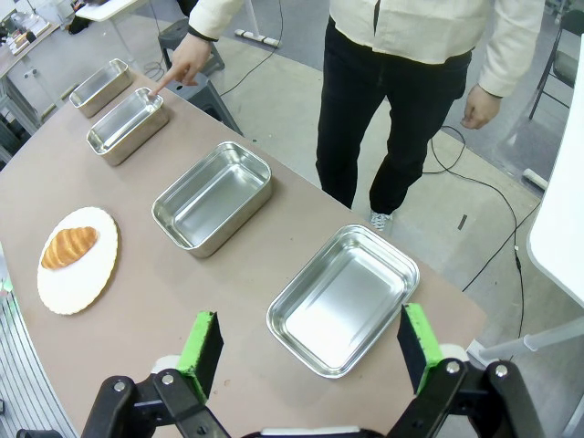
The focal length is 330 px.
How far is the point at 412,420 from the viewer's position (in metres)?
0.071

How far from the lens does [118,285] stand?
507 mm

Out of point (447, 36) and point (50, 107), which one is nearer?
point (447, 36)

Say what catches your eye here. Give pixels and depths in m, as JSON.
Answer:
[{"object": "bread", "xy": [70, 246], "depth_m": 0.517}]

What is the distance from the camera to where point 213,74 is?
2.223 meters

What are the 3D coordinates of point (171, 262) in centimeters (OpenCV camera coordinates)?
(-19.9, 6.0, 51.3)

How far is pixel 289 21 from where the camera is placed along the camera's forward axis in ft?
8.003

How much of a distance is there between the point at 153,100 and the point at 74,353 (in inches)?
22.07

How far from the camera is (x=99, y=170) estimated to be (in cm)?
64.8

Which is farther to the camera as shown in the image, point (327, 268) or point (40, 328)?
point (40, 328)

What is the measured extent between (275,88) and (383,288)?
1.900 meters

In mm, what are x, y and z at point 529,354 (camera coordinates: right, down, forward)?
(1024, 557, 1082)

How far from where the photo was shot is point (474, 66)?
1.927m

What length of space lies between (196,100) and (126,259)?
1.133 metres

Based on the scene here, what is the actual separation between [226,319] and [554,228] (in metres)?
0.562

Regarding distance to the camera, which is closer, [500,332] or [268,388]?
[268,388]

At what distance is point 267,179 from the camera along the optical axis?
491 mm

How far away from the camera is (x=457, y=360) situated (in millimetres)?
91
